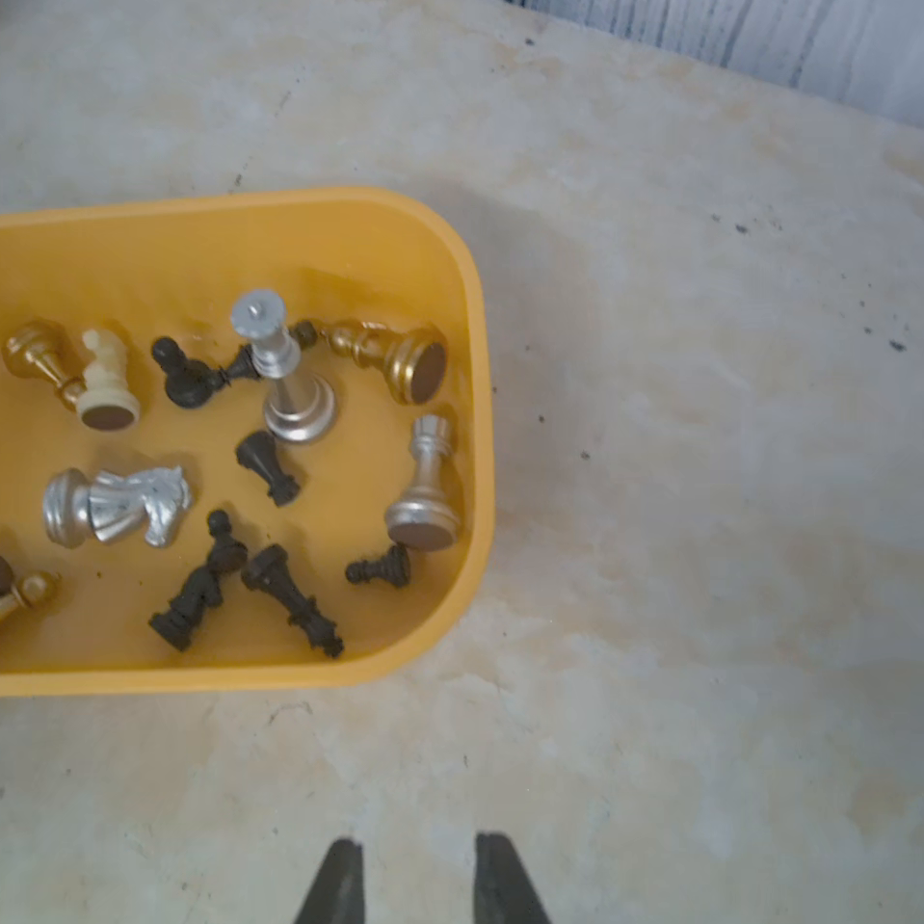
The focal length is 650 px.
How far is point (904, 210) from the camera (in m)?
0.289
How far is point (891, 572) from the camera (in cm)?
23.9
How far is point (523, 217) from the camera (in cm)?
30.4
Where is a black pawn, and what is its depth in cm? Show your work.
Pixel: (255, 451)
Edge pixels: (246, 438), (297, 495)
Size in the image = sqrt((297 - 246)^2 + (495 - 438)^2) = 76 px
Real size ≈ 3.0 cm
Distance = focal length * real size / size in the image = 650 * 3.0 / 76 = 25.7 cm
